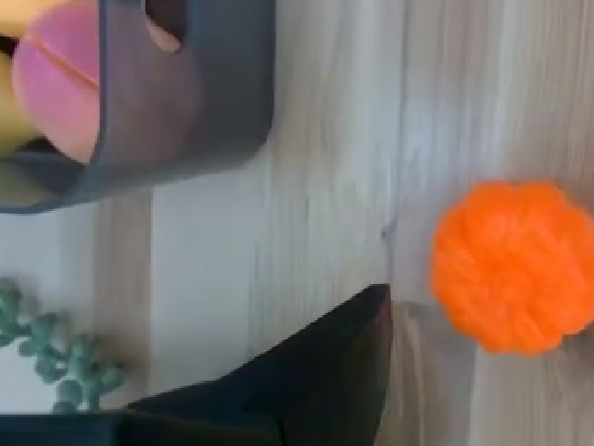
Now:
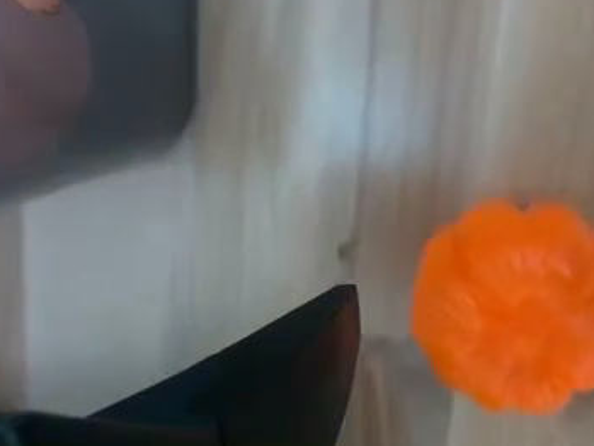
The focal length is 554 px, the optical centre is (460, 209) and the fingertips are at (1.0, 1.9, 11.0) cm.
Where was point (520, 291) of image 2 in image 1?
[509, 248]
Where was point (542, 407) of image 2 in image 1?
[532, 348]
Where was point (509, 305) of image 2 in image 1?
[500, 259]
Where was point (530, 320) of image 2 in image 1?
[517, 271]
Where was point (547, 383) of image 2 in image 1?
[536, 326]
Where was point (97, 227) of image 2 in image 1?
[202, 219]
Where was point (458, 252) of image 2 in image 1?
[463, 221]
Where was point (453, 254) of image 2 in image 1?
[459, 222]
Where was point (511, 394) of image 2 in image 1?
[506, 335]
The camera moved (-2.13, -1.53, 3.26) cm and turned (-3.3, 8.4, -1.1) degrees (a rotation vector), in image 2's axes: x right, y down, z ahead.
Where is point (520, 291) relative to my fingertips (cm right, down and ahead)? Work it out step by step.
Match in image 1: (509, 248)
Lens distortion: small
Corrected for the turn = (509, 248) rotated by (3.3, -8.4, 1.1) degrees = (427, 216)
Disparity in x = 427 - 520 = -93 px
Pixels from centre = 427 - 460 = -33 px
Depth = (focal length × move right - pixels from centre × move ahead) / disparity = (554 × (-2.13) - (-33) × 3.26) / (-93) = (-1180.02 - (-107.58)) / (-93) = -1072.44 / (-93) = 11.5 cm
Right of the camera = (x - centre x) × depth / focal length = (520 - 460) × 11.5 / 554 = 1.2 cm
Down from the camera = (y - centre y) × depth / focal length = (291 - 209) × 11.5 / 554 = 1.7 cm
Offset = (right, down, depth) - fingertips = (1.2, 1.7, 11.5) - (1.0, 1.9, 11.0) = (0.2, -0.2, 0.5) cm
Between the fingers? maybe
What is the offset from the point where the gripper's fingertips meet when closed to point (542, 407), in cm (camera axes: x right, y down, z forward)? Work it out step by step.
Match in image 1: (532, 348)
Lens distortion: small
Corrected for the turn = (532, 348) rotated by (3.3, -8.4, 1.1) degrees = (448, 314)
Disparity in x = 448 - 542 = -94 px
Pixels from centre = 448 - 460 = -12 px
Depth = (focal length × move right - pixels from centre × move ahead) / disparity = (554 × (-2.13) - (-12) × 3.26) / (-94) = (-1180.02 - (-39.12)) / (-94) = -1140.9 / (-94) = 12.1 cm
Right of the camera = (x - centre x) × depth / focal length = (542 - 460) × 12.1 / 554 = 1.8 cm
Down from the camera = (y - centre y) × depth / focal length = (407 - 209) × 12.1 / 554 = 4.3 cm
Offset = (right, down, depth) - fingertips = (1.8, 4.3, 12.1) - (1.0, 1.9, 11.0) = (0.8, 2.4, 1.1) cm
Between the fingers? no
